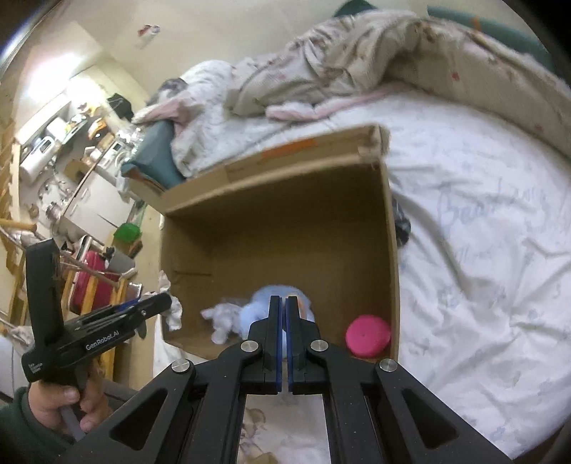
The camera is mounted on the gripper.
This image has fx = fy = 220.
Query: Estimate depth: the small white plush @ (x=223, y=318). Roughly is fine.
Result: 27 cm
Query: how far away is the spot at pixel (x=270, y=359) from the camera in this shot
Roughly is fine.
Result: 8 cm
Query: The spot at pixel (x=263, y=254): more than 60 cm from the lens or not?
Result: no
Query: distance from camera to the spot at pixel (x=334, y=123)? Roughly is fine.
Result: 49 cm
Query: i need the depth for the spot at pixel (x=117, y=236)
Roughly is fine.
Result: 168 cm
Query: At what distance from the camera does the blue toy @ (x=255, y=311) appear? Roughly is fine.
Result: 23 cm
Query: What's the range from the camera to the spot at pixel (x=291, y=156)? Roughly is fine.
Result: 35 cm
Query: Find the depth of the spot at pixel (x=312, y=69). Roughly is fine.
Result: 51 cm
